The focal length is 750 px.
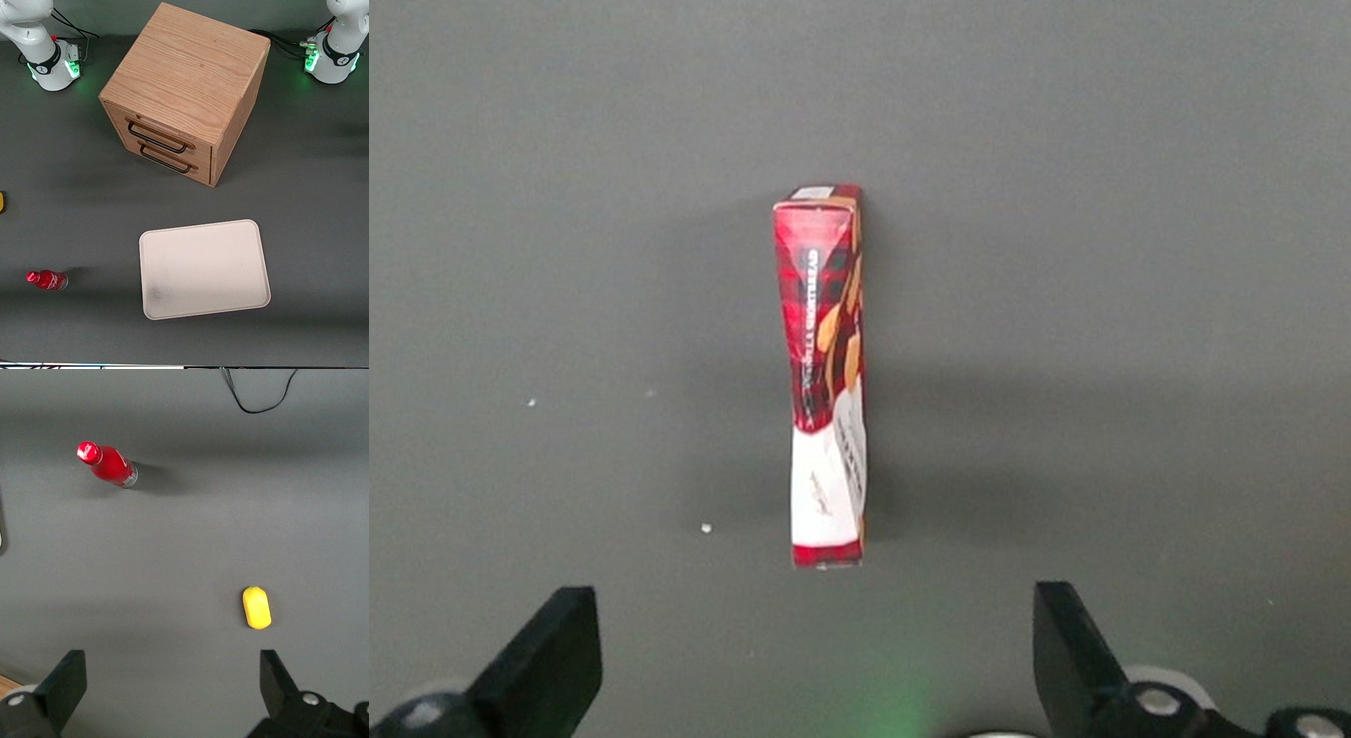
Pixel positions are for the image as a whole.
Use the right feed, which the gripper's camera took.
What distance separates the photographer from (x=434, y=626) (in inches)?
22.63

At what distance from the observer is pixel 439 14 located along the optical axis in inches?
17.32

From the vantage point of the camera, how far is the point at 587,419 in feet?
1.714

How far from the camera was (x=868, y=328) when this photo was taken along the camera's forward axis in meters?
0.503

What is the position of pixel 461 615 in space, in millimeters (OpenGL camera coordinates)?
(-303, -188, -572)

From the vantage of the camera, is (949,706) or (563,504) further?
(949,706)

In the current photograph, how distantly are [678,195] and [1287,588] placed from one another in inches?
21.00

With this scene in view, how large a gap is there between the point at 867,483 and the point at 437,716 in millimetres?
441

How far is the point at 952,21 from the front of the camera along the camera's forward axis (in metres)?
0.444

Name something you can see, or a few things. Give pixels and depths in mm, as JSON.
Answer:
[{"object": "box", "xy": [825, 376], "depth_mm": 418}]

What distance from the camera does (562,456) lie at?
53.1 centimetres

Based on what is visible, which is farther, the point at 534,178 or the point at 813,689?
the point at 813,689

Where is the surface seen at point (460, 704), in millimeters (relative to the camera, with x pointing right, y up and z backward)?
(-58, -49, -109)

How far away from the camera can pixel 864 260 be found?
19.26 inches

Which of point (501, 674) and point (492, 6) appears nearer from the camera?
point (501, 674)

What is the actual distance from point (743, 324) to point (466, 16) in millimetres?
248

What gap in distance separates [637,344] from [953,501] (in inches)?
9.81

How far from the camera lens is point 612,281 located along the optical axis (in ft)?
1.615
